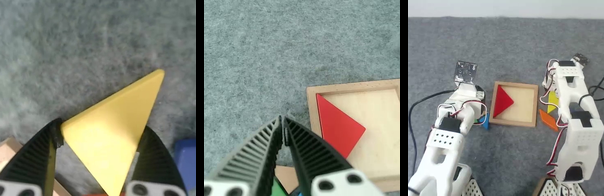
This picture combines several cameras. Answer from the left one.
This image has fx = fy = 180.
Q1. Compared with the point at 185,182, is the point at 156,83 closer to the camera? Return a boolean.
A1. True

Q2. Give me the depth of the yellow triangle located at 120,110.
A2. 10.5 centimetres.

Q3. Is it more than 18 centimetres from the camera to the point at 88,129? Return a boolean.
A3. False

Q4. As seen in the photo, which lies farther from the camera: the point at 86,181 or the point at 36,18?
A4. The point at 86,181.

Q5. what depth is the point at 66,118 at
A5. 11.8 centimetres.

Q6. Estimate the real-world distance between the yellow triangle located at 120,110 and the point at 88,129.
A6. 2.3 centimetres.

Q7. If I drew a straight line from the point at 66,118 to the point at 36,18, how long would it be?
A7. 6.0 centimetres.

